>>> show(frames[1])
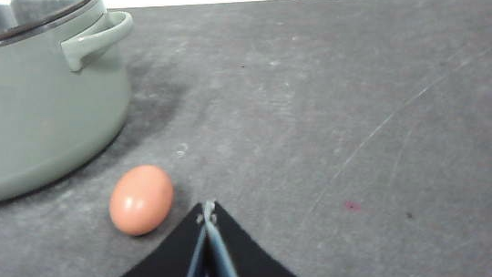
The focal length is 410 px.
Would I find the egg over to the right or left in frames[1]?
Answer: left
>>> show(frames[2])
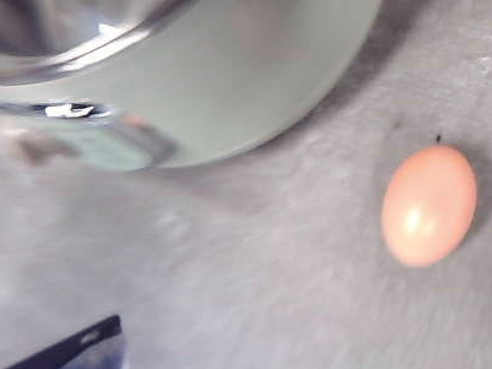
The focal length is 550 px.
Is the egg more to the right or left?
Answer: right
